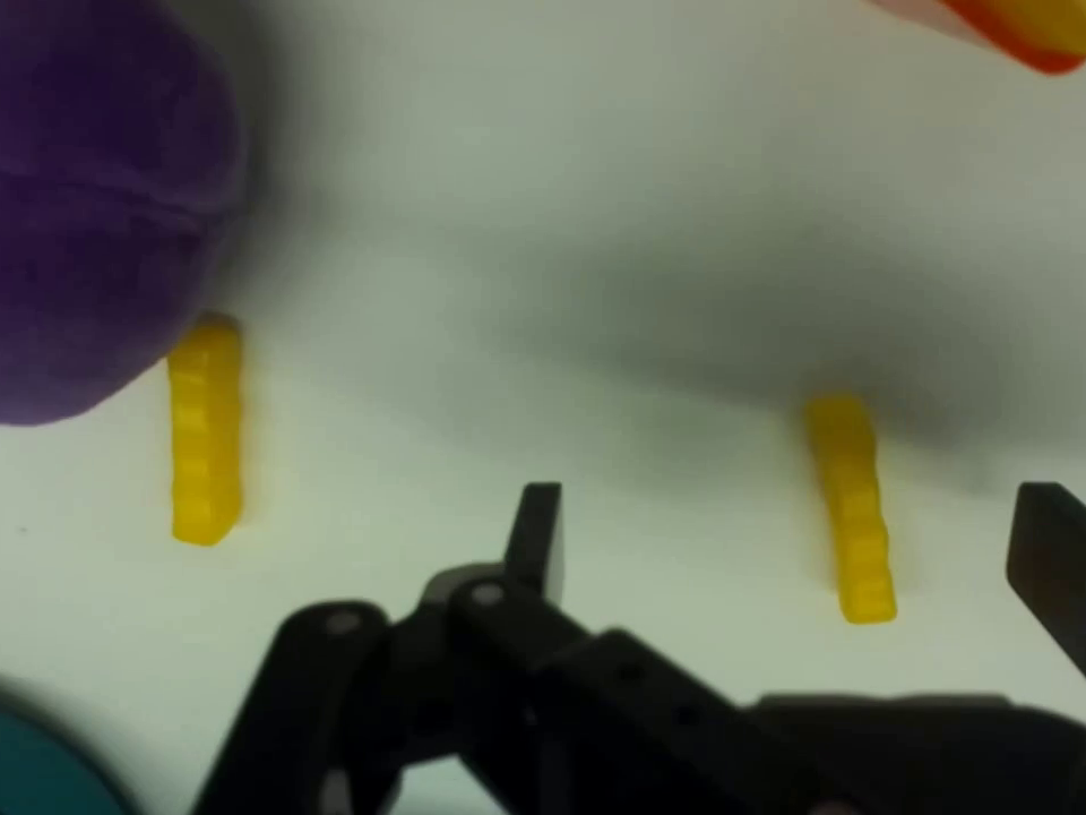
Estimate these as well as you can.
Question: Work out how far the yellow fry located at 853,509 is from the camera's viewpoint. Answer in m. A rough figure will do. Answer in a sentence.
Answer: The camera is separated from the yellow fry located at 853,509 by 0.17 m.

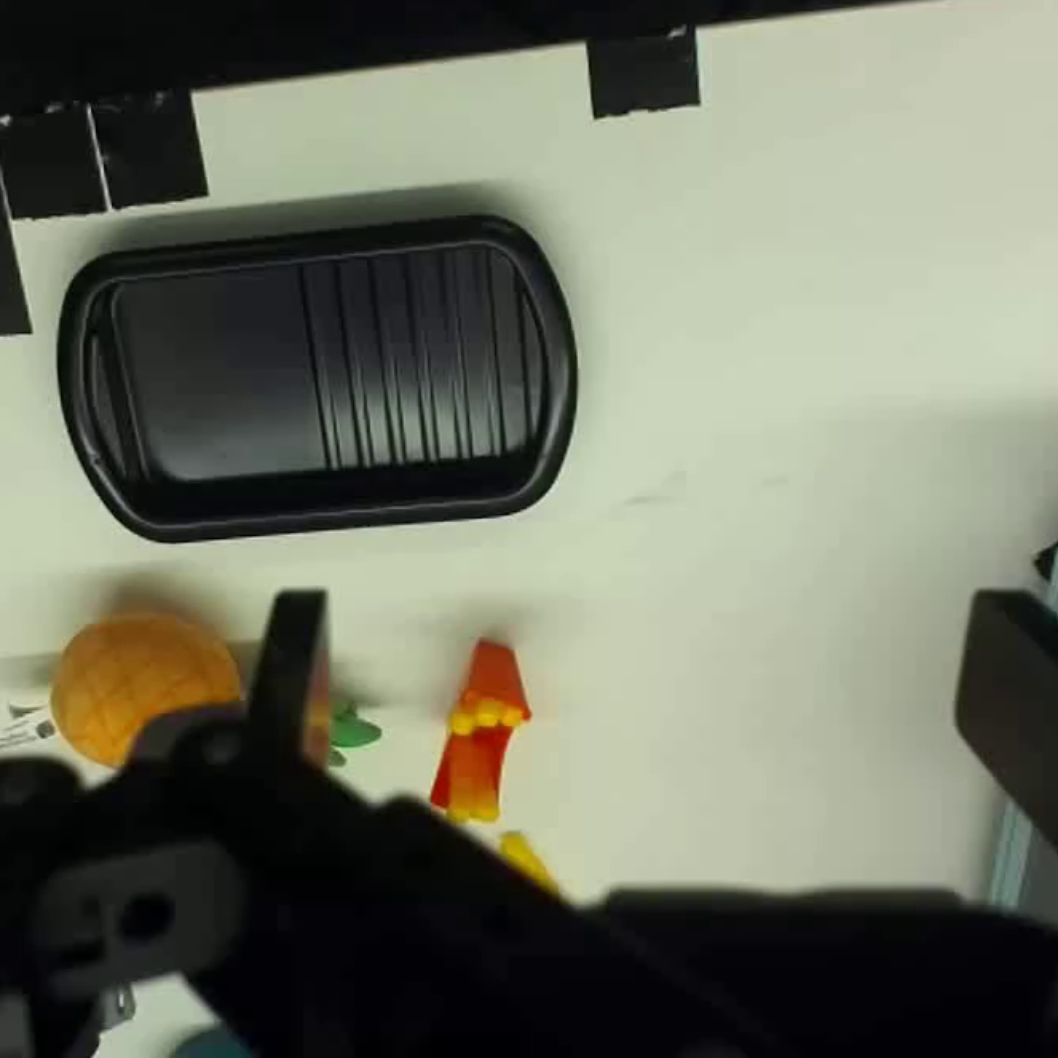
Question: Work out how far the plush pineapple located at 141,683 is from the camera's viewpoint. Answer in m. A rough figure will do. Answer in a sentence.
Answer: The camera is separated from the plush pineapple located at 141,683 by 0.60 m.

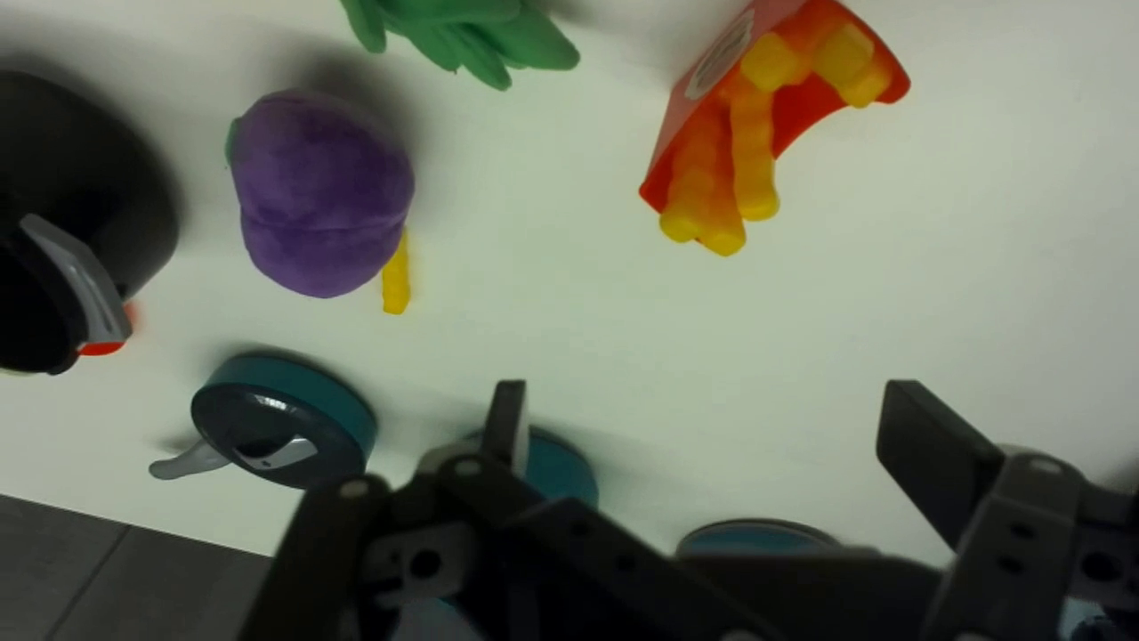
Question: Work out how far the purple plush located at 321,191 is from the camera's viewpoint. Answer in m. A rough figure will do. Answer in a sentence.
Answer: The camera is separated from the purple plush located at 321,191 by 0.24 m.

